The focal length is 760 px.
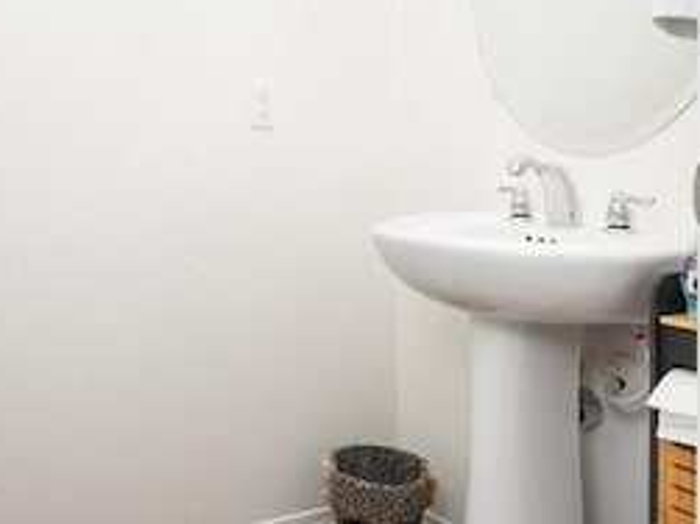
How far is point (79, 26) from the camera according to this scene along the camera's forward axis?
1.42 metres

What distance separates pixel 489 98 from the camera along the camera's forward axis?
1.72 m

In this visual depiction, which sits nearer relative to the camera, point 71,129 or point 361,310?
point 71,129

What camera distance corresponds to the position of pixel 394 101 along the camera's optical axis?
1929 mm

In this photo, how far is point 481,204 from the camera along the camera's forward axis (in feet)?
5.76

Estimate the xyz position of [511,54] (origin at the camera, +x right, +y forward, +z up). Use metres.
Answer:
(0.32, 1.66, 0.44)

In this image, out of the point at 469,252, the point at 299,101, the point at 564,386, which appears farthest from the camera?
the point at 299,101

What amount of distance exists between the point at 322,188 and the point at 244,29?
0.42 m

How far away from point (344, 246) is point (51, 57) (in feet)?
2.70

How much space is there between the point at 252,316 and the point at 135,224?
0.36 m

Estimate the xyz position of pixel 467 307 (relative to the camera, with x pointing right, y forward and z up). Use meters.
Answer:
(0.17, 1.29, -0.07)

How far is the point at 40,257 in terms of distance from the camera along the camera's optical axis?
1430mm

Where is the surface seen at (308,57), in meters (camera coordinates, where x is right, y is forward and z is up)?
(-0.10, 1.77, 0.48)

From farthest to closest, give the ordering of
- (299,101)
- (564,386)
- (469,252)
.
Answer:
(299,101) → (564,386) → (469,252)

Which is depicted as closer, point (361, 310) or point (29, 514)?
point (29, 514)

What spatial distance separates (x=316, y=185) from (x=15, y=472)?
904 mm

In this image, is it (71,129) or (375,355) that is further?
(375,355)

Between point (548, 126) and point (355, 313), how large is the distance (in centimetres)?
62

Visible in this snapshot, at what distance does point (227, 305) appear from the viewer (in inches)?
66.9

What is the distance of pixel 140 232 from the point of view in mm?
1558

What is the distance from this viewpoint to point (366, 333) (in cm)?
193

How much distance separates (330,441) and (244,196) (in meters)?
0.63

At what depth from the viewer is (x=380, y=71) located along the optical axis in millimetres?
1897
